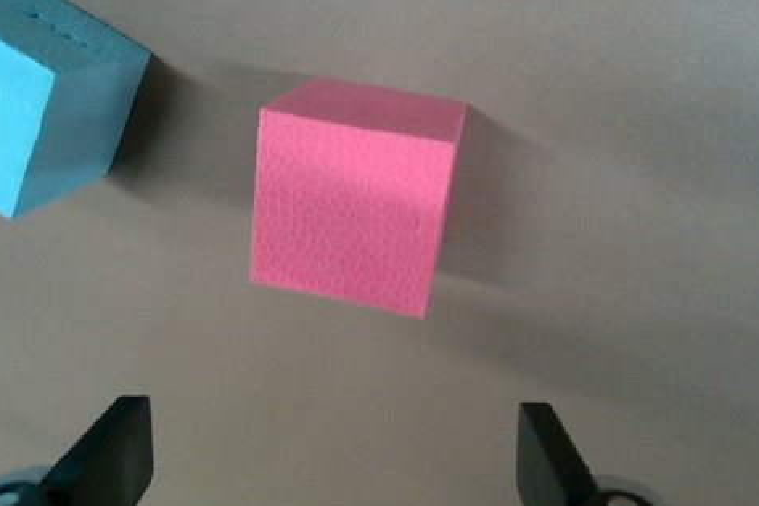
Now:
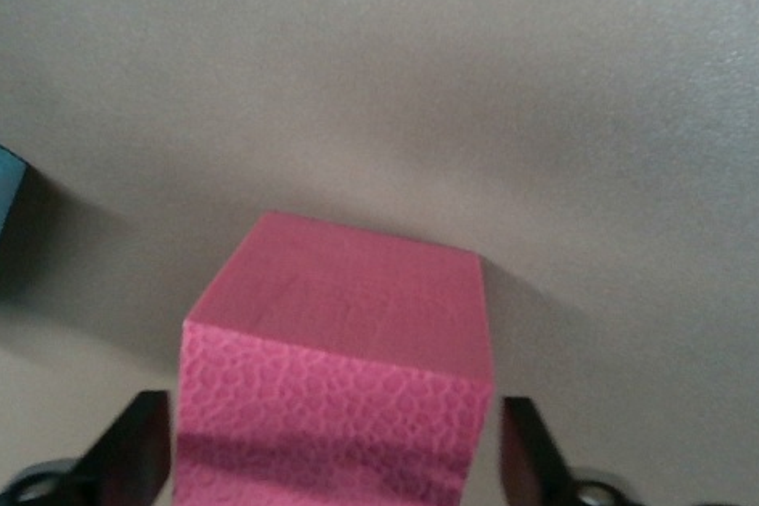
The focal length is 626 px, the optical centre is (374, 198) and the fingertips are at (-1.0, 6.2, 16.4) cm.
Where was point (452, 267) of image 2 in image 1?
[445, 105]
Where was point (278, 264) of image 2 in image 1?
[323, 95]
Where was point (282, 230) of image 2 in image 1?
[328, 87]
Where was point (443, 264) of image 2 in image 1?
[438, 104]
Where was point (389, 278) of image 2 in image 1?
[399, 109]
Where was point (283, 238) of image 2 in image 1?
[328, 87]
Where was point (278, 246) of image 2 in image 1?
[324, 89]
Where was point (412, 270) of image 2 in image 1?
[415, 104]
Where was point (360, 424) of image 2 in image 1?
[371, 177]
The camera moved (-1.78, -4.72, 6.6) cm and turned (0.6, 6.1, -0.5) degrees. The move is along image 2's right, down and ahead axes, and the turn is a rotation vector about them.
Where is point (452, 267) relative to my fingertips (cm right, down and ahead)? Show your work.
Match in image 1: (445, 105)
Lens distortion: small
With the camera's turn undone = (445, 105) rotated by (-0.6, -6.1, 0.5) degrees = (379, 113)
Shift in y = 113 - 267 = -154 px
Pixels from centre = 113 - 198 = -85 px
Depth = (focal length * move down - pixels from centre * move ahead) / shift = (626 * (-4.72) - (-85) * 6.6) / (-154) = (-2954.72 - (-561)) / (-154) = -2393.72 / (-154) = 15.5 cm
Right of the camera = (x - centre x) * depth / focal length = (452 - 374) * 15.5 / 626 = 1.9 cm
Down from the camera = (y - centre y) * depth / focal length = (267 - 198) * 15.5 / 626 = 1.7 cm
Offset = (right, down, depth) - fingertips = (1.9, 1.7, 15.5) - (-1.0, 6.2, 16.4) = (2.9, -4.5, -0.9) cm
Between the fingers? no
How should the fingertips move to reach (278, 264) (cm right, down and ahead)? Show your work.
Match in image 1: (323, 95)
Lens distortion: small
With the camera's turn undone = (323, 95) rotated by (-0.6, -6.1, 0.5) degrees = (256, 100)
Shift in y = 100 - 264 = -164 px
Pixels from centre = 100 - 198 = -98 px
Depth = (focal length * move down - pixels from centre * move ahead) / shift = (626 * (-4.72) - (-98) * 6.6) / (-164) = (-2954.72 - (-646.8)) / (-164) = -2307.92 / (-164) = 14.1 cm
Right of the camera = (x - centre x) * depth / focal length = (278 - 374) * 14.1 / 626 = -2.2 cm
Down from the camera = (y - centre y) * depth / focal length = (264 - 198) * 14.1 / 626 = 1.5 cm
Offset = (right, down, depth) - fingertips = (-2.2, 1.5, 14.1) - (-1.0, 6.2, 16.4) = (-1.2, -4.7, -2.3) cm
Between the fingers? no
